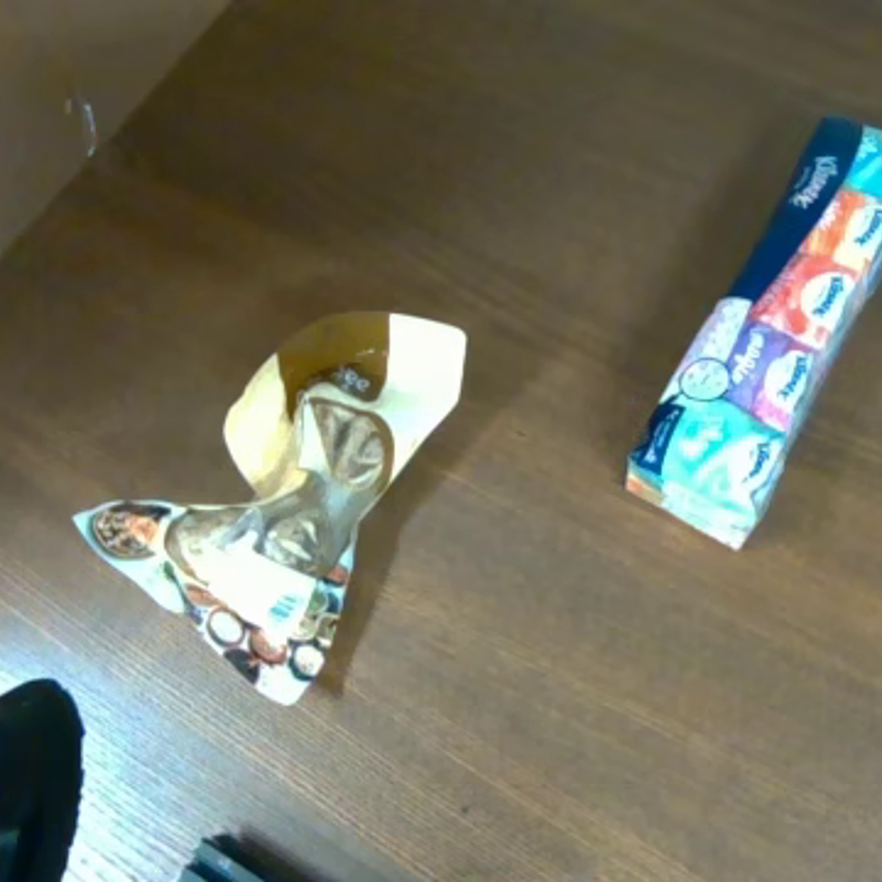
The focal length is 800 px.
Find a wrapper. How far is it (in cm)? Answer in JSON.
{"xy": [243, 564], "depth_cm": 40.6}
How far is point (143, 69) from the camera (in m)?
0.579
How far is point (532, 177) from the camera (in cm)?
54.5
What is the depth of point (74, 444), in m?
0.486
